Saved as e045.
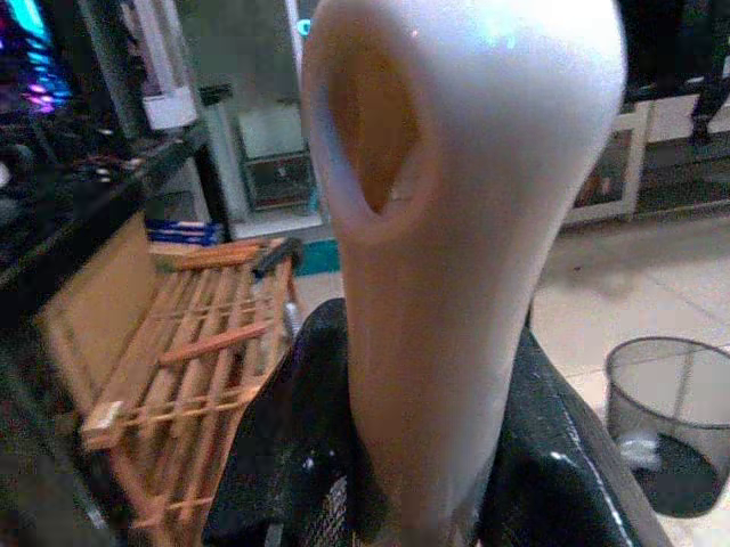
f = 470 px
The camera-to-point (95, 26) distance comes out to 89 cm.
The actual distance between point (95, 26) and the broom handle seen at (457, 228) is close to 109 cm.
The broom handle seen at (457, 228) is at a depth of 6 cm.
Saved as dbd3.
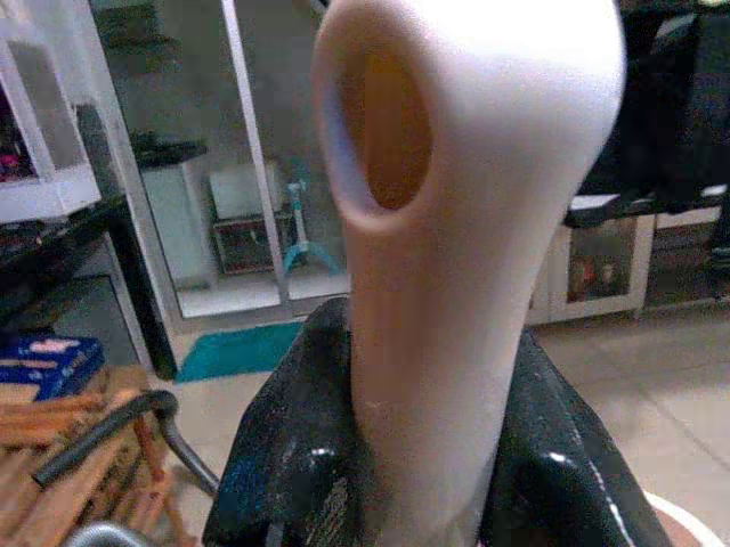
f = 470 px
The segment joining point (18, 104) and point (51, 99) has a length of 9 cm.
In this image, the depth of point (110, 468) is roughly 77 cm.
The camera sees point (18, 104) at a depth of 101 cm.
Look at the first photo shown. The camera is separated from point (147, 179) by 100 cm.
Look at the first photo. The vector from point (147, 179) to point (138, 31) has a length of 56 cm.
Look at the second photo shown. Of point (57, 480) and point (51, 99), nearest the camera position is point (57, 480).
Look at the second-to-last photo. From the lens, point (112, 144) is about 94 cm away.
